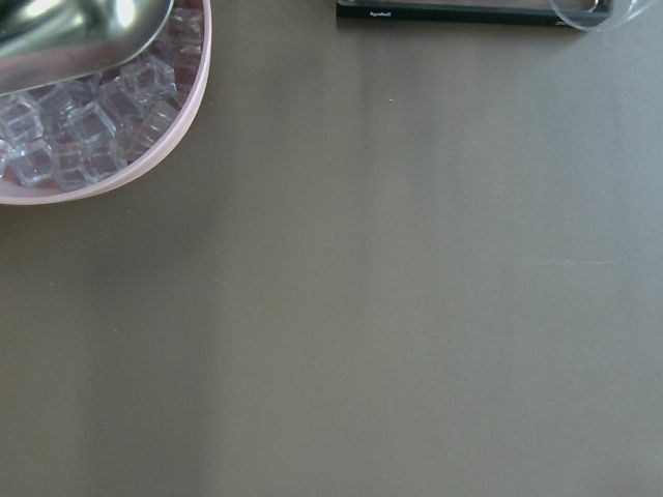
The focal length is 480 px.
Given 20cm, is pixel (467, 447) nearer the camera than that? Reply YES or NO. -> NO.
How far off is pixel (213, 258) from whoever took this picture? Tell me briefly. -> Looks like 35.4cm.
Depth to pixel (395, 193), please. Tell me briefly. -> About 36.5cm.
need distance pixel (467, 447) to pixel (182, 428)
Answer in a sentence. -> I get 21.3cm.
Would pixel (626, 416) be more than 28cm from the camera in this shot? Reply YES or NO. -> YES.
